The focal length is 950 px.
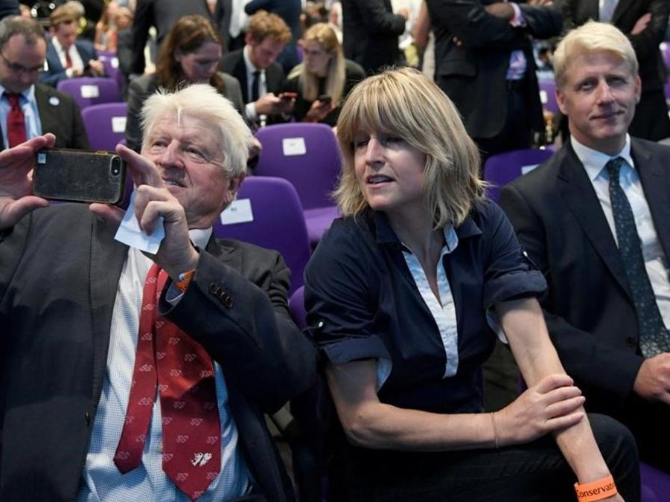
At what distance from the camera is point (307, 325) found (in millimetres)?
1932

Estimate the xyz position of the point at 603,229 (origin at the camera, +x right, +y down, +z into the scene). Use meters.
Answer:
(0.67, -0.05, 2.35)

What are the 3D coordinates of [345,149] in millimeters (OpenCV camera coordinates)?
(23, -215, 2012)

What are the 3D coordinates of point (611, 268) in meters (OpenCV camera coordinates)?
(0.68, 0.04, 2.31)

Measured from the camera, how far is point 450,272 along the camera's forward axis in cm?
194

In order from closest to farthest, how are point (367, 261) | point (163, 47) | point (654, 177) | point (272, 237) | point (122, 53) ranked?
point (367, 261), point (654, 177), point (272, 237), point (163, 47), point (122, 53)

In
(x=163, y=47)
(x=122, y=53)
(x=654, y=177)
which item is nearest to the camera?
(x=654, y=177)

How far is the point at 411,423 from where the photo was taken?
1.78 m

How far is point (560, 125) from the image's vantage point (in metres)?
4.10

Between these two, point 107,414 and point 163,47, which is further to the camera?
point 163,47

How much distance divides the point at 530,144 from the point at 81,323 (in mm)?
3152

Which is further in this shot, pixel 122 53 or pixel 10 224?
pixel 122 53

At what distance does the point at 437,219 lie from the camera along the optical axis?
1.94m

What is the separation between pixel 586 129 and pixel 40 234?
142 centimetres

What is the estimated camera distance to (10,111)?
3903mm

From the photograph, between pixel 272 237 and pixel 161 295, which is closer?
pixel 161 295

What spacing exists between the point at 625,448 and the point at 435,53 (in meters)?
2.80

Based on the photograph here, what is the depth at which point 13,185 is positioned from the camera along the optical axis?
166cm

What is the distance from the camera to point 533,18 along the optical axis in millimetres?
4077

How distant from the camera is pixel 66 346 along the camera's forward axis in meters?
1.68

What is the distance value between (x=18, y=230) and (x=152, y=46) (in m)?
5.98

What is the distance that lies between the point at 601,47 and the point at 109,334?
5.00ft

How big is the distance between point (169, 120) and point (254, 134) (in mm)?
2217
